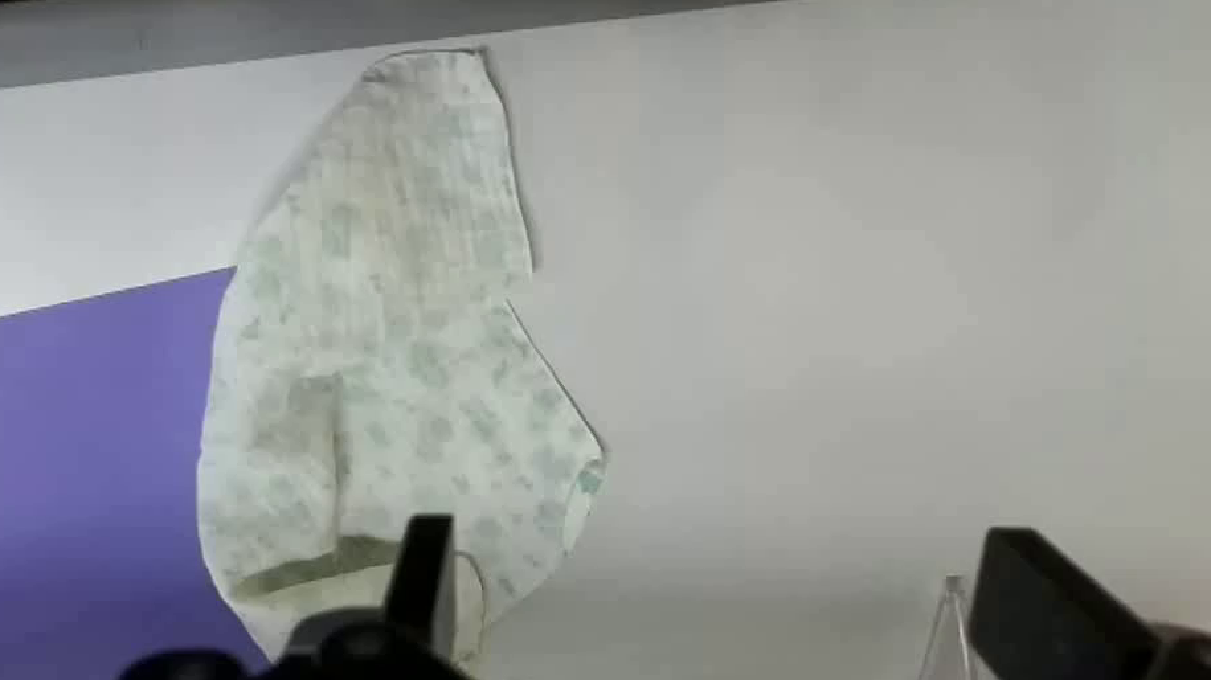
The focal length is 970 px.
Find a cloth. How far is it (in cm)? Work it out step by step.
Pixel: (389, 413)
Endpoints: (213, 350), (540, 357)
Span in pixels = sqrt((540 - 213)^2 + (357 - 350)^2) = 327 px
True span ≈ 16.2 cm
Depth = focal length * true span / span in pixels = 970 * 16.2 / 327 = 48.1 cm
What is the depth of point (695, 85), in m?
0.478
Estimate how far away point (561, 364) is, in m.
0.506
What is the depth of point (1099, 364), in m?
0.574
